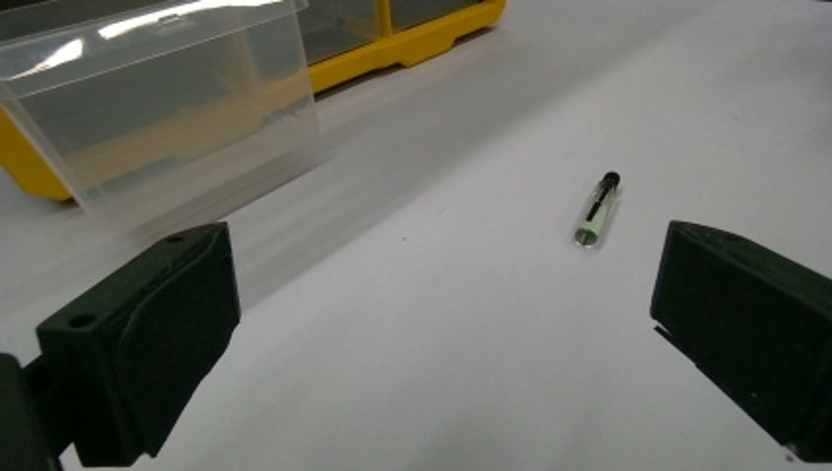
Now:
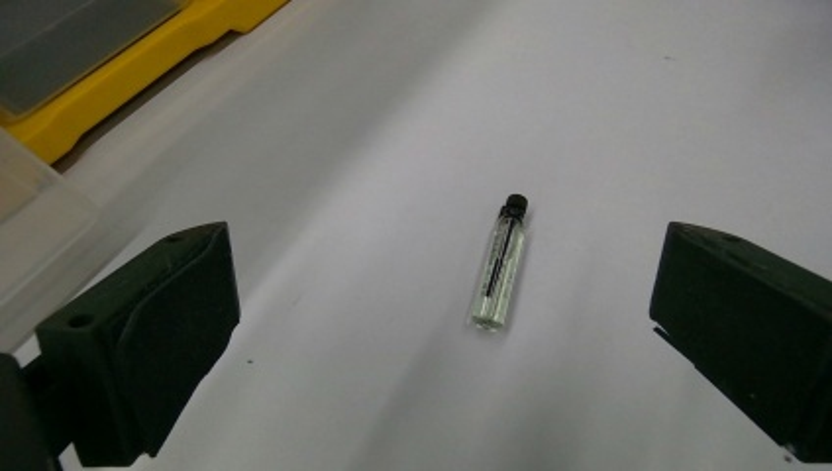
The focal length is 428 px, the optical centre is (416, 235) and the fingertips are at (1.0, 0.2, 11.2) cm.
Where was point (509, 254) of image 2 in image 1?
[605, 203]
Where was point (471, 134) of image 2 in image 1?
[579, 139]
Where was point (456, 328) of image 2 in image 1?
[560, 240]
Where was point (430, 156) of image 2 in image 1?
[546, 147]
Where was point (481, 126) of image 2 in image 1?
[587, 136]
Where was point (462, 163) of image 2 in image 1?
[570, 154]
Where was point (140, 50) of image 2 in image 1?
[341, 59]
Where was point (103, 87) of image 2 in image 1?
[316, 74]
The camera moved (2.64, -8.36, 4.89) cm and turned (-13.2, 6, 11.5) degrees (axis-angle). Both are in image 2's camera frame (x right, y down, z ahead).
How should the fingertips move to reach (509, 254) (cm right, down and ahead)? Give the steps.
Same point in image 1: (605, 203)
Lens distortion: small
Without the rotation = (605, 203) rotated by (13.2, -6, -11.5) degrees = (542, 70)
Parallax in y = 70 - 254 = -184 px
Pixels from centre = 70 - 235 = -165 px
Depth = (focal length * move down - pixels from centre * move ahead) / parallax = (428 * (-8.36) - (-165) * 4.89) / (-184) = (-3578.08 - (-806.85)) / (-184) = -2771.23 / (-184) = 15.1 cm
Right of the camera = (x - centre x) * depth / focal length = (509 - 416) * 15.1 / 428 = 3.3 cm
Down from the camera = (y - centre y) * depth / focal length = (254 - 235) * 15.1 / 428 = 0.7 cm
From the fingertips = (right, down, depth) - fingertips = (3.3, 0.7, 15.1) - (1.0, 0.2, 11.2) = (2.3, 0.5, 3.9) cm
Is that point where the fingertips would close? no
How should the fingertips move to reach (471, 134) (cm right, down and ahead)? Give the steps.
Same point in image 1: (579, 139)
Lens distortion: small
Without the rotation = (579, 139) rotated by (13.2, -6, -11.5) degrees = (508, 4)
Parallax in y = 4 - 134 = -130 px
Pixels from centre = 4 - 235 = -231 px
Depth = (focal length * move down - pixels from centre * move ahead) / parallax = (428 * (-8.36) - (-231) * 4.89) / (-130) = (-3578.08 - (-1129.59)) / (-130) = -2448.49 / (-130) = 18.8 cm
Right of the camera = (x - centre x) * depth / focal length = (471 - 416) * 18.8 / 428 = 2.4 cm
Down from the camera = (y - centre y) * depth / focal length = (134 - 235) * 18.8 / 428 = -4.4 cm
From the fingertips = (right, down, depth) - fingertips = (2.4, -4.4, 18.8) - (1.0, 0.2, 11.2) = (1.4, -4.6, 7.6) cm
Is that point where the fingertips would close? no
